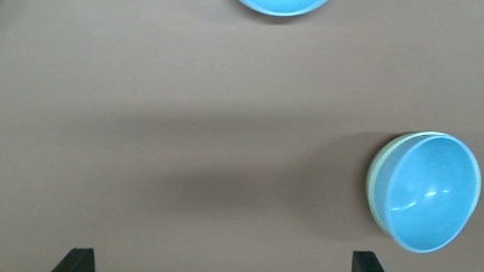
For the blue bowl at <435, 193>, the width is 0.139 meters.
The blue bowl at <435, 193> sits 0.542 meters from the camera.
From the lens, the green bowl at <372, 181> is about 0.508 meters away.
